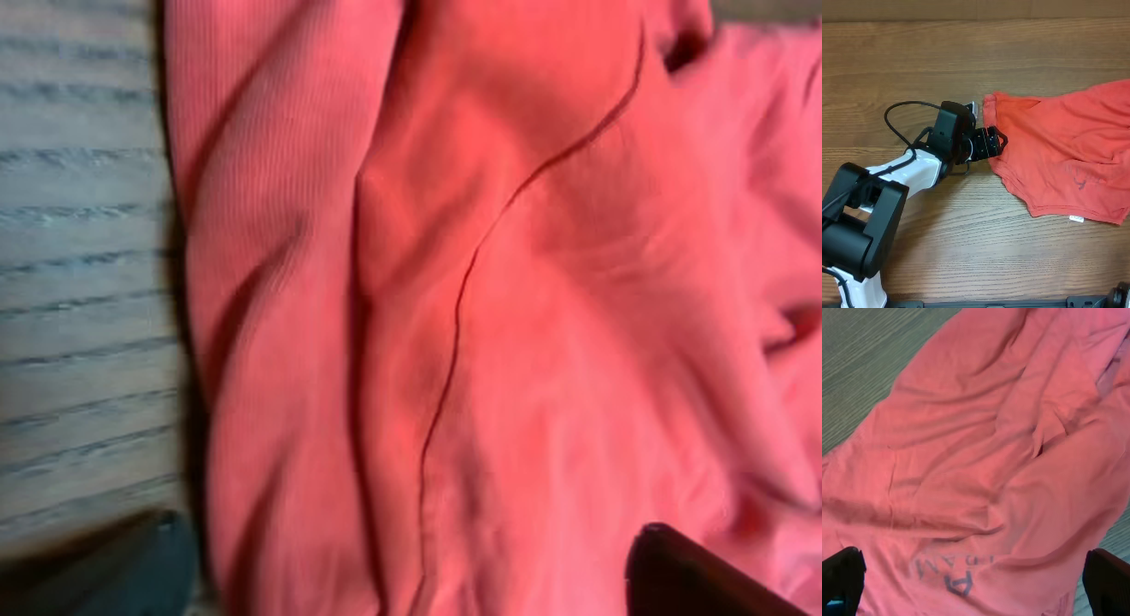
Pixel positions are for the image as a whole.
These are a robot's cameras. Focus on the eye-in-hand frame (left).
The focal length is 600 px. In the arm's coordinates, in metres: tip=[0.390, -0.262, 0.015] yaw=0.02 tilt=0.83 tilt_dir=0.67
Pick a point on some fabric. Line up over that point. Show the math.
Fabric: pixel (563, 332)
Going straight down, the gripper lands at: (334, 515)
Offset right in the image ≈ 0.065 m
Offset up in the image ≈ 0.035 m
Image right, in the arm's axes = (cos(yaw), sin(yaw)) = (cos(0.02), sin(0.02)) = (1.000, 0.020)
Image up, in the arm's axes = (-sin(yaw), cos(yaw)) = (-0.020, 1.000)
Move = offset right × image right + offset up × image up = 0.065 × (1.000, 0.020) + 0.035 × (-0.020, 1.000) = (0.064, 0.036) m
Target = tip + move = (0.390, -0.262) + (0.064, 0.036) = (0.454, -0.226) m
Length of the move = √(0.064² + 0.036²) = 0.073 m
Lined up to begin with (within 0.02 m)? 0.073 ≥ 0.02, so no
